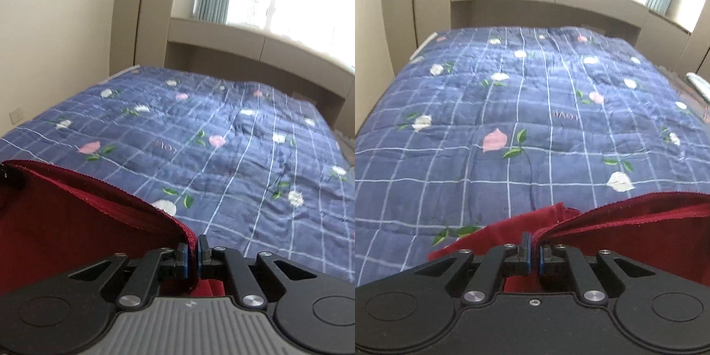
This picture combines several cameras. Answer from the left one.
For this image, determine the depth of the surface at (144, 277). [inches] 2.7 inches
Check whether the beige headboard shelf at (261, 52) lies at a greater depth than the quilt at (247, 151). yes
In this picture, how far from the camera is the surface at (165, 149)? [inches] 17.8 inches
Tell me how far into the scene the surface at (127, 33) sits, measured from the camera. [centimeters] 136.9 centimeters
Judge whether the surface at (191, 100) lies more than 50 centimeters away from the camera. yes
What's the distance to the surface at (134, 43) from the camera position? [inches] 55.7 inches
